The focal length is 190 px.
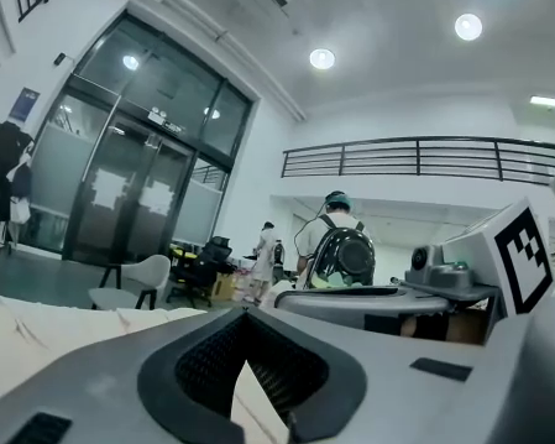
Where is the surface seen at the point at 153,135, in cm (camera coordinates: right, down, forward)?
(-207.0, -151.0, 257.2)

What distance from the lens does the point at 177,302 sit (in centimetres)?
213.3

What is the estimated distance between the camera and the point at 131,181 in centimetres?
241.4

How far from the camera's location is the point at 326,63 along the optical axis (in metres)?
3.14

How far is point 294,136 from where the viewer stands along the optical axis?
15.893 feet

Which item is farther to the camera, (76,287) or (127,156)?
(127,156)

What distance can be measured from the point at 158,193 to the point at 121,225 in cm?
84.5

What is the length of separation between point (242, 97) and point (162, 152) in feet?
8.29

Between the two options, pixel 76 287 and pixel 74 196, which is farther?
pixel 74 196

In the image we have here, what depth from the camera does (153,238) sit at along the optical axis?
2826mm

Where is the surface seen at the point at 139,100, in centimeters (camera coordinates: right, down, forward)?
(-226.1, -209.2, 226.5)

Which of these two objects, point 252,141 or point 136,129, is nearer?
point 136,129

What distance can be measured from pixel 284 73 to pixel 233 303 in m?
4.95

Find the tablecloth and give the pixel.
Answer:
(261, 408)

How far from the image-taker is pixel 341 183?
148.08 inches

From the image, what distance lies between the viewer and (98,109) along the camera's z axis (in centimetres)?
177.2

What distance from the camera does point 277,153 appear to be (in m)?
4.68

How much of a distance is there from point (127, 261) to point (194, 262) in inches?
51.22
